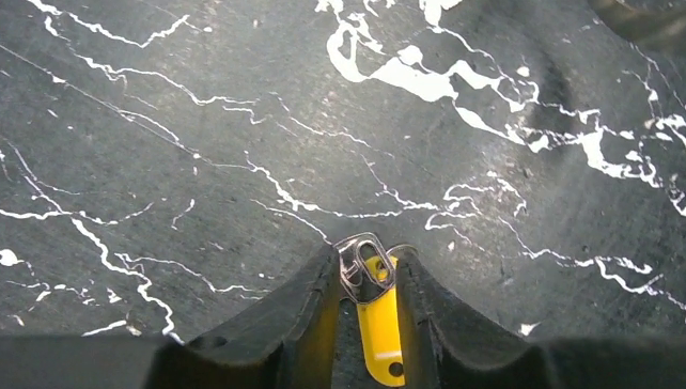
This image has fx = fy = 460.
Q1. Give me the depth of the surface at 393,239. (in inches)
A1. Approximately 6.8 in.

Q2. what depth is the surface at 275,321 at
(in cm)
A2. The surface at 275,321 sits about 8.6 cm away.

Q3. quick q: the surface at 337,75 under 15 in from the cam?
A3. Yes

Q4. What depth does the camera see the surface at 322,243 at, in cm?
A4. I'd say 17.5 cm.

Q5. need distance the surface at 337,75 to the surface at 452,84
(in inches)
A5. About 1.7 in, straight-line.

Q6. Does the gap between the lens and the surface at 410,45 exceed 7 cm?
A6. Yes

